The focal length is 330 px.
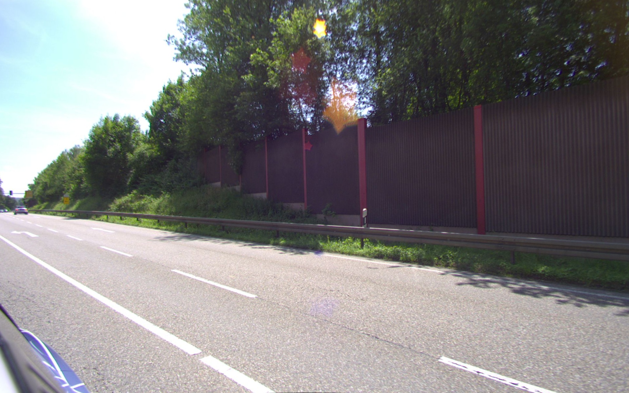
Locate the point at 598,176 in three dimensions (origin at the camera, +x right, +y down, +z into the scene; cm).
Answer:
(666, -43, 753)

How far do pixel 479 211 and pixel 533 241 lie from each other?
2.53m

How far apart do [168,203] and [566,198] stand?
25.4 meters

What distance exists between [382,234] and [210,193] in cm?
1707

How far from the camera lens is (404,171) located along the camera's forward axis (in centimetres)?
1093

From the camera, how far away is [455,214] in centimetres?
977

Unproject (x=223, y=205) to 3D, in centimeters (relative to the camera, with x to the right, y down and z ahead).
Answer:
(-531, 61, 2013)

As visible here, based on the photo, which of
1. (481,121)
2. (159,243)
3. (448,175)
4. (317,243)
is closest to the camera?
(481,121)

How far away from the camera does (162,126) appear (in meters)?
38.5

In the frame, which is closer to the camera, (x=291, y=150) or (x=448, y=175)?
(x=448, y=175)

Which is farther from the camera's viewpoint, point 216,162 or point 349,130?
point 216,162

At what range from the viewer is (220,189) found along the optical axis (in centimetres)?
2366

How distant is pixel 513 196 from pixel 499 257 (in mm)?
2080

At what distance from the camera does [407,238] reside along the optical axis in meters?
8.77

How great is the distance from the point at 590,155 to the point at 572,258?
7.79 ft

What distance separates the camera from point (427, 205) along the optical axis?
34.1 ft

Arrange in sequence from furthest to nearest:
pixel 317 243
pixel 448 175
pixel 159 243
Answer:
pixel 159 243 → pixel 317 243 → pixel 448 175

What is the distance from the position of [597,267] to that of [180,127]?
98.2 ft

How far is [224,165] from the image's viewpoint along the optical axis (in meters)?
24.3

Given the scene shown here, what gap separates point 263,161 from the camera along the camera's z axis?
18924mm

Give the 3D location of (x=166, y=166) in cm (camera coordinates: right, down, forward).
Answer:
(-1701, -332, 3896)

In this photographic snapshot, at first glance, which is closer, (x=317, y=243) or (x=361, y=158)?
(x=317, y=243)

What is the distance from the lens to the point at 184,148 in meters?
33.5
